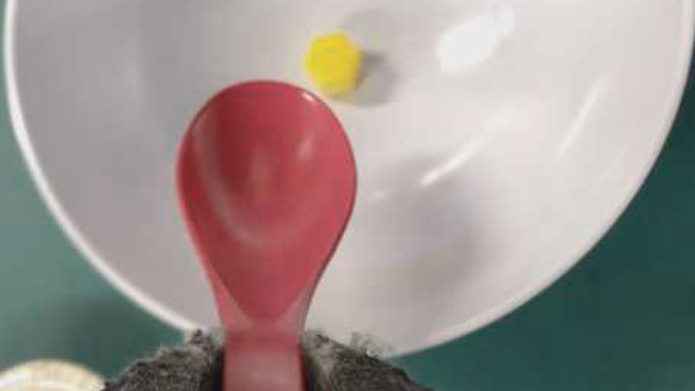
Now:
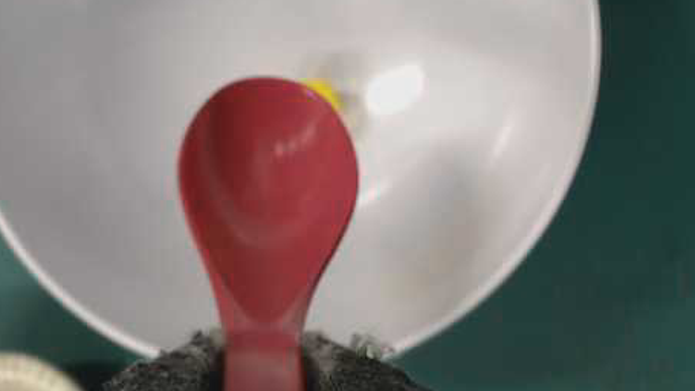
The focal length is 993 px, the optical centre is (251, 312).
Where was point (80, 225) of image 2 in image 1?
[127, 207]
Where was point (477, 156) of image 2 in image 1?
[541, 135]
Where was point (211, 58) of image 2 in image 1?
[266, 62]
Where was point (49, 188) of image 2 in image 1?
[98, 169]
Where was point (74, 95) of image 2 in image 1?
[127, 89]
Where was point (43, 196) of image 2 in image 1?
[91, 175]
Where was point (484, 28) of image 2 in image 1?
[544, 10]
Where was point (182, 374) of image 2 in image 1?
on the gripper
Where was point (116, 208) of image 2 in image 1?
[166, 198]
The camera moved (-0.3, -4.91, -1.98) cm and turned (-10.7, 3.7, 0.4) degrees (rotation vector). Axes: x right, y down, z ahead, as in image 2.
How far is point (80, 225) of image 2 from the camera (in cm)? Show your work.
Same point in image 1: (127, 207)
Lens distortion: small
With the camera's turn undone = (127, 207) rotated by (10.7, -3.7, -0.4) degrees = (54, 12)
Shift in y = 12 − 225 = -213 px
Pixels from centre = 12 − 312 = -300 px
Depth = (focal length × move down − pixels from centre × move ahead) / shift = (993 × (-4.91) − (-300) × (-1.98)) / (-213) = (-4875.63 − 594) / (-213) = -5469.63 / (-213) = 25.7 cm
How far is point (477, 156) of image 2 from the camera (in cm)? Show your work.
Same point in image 1: (541, 135)
Lens distortion: small
With the camera's turn undone = (541, 135) rotated by (10.7, -3.7, -0.4) degrees = (484, -62)
Shift in y = -62 − 156 = -218 px
Pixels from centre = -62 − 312 = -374 px
Depth = (focal length × move down − pixels from centre × move ahead) / shift = (993 × (-4.91) − (-374) × (-1.98)) / (-218) = (-4875.63 − 740.52) / (-218) = -5616.15 / (-218) = 25.8 cm
